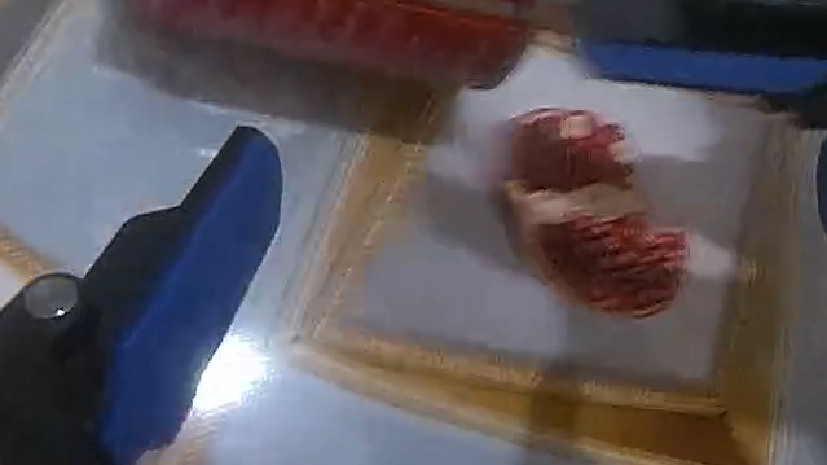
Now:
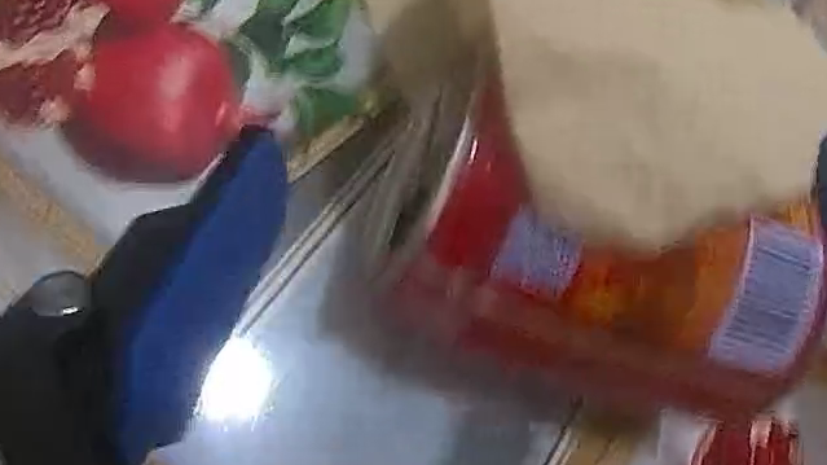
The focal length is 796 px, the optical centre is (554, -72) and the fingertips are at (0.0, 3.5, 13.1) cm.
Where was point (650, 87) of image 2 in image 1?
out of view
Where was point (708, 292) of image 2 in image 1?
out of view
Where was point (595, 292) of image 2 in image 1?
out of view
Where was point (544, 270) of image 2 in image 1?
out of view
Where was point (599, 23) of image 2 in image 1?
out of view
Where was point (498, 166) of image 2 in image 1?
out of view
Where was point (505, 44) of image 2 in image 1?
out of view
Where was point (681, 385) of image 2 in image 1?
[413, 13]
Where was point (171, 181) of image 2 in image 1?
out of view
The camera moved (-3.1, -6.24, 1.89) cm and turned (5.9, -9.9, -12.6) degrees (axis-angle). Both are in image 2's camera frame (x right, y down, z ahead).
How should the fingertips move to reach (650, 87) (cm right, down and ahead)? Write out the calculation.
In image 1: out of view, so can't triangulate
Depth ≈ 13.7 cm
Right of the camera = (x - centre x) × depth / focal length = (650 - 554) × 13.7 / 796 = 1.7 cm
Down from the camera = (y - centre y) × depth / focal length = (87 - (-72)) × 13.7 / 796 = 2.7 cm
From the fingertips = (right, down, depth) - fingertips = (1.7, 2.7, 13.7) - (0.0, 3.5, 13.1) = (1.7, -0.8, 0.6) cm
Between the fingers? maybe
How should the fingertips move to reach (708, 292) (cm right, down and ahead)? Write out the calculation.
In image 1: out of view, so can't triangulate
Depth ≈ 14.1 cm
Right of the camera ≈ 3.0 cm
Down from the camera ≈ 7.1 cm
From the fingertips = (right, down, depth) - fingertips = (3.0, 7.1, 14.1) - (0.0, 3.5, 13.1) = (3.0, 3.6, 1.0) cm
Between the fingers? no
